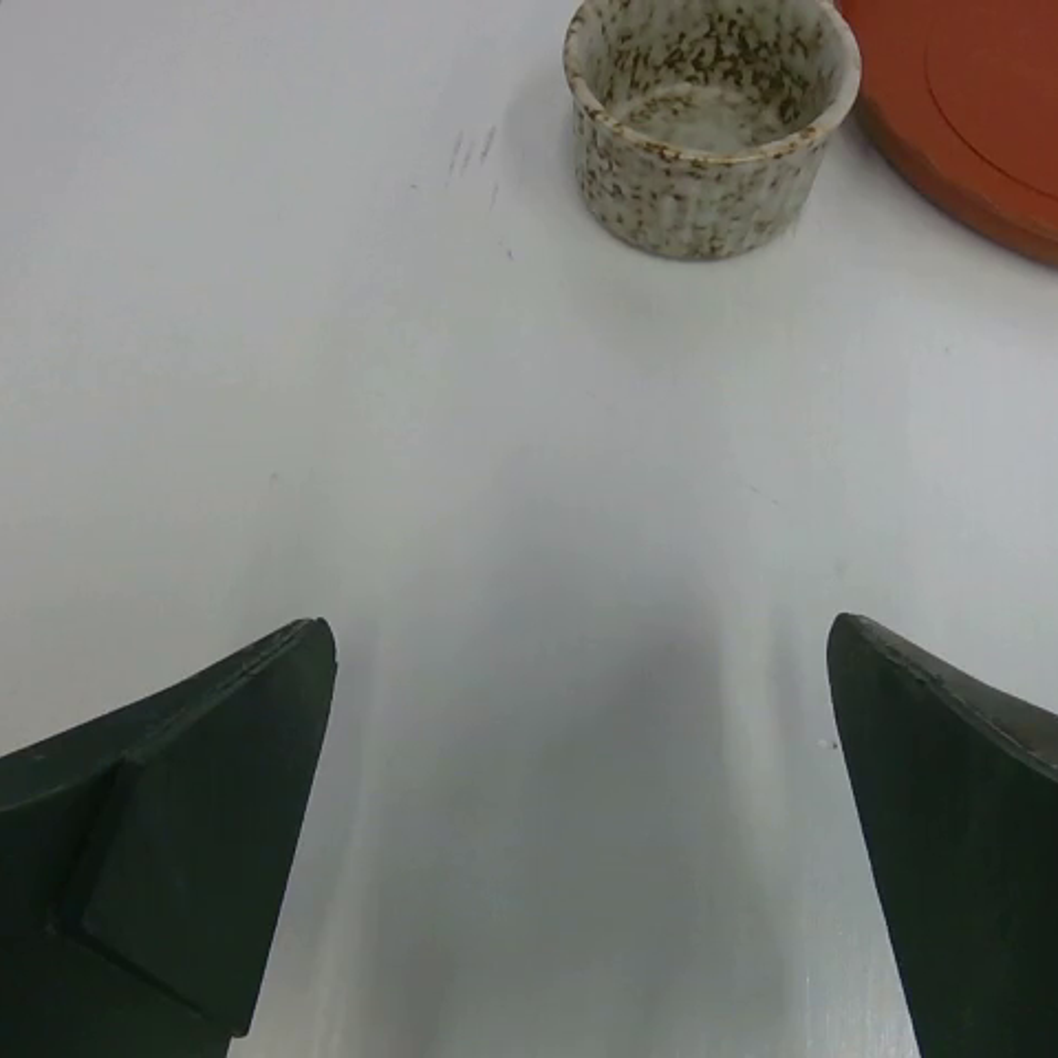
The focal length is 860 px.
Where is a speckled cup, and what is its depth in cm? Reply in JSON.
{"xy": [708, 100], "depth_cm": 24.9}
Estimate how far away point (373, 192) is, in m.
0.246
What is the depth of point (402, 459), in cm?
21.0
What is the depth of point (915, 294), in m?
0.230
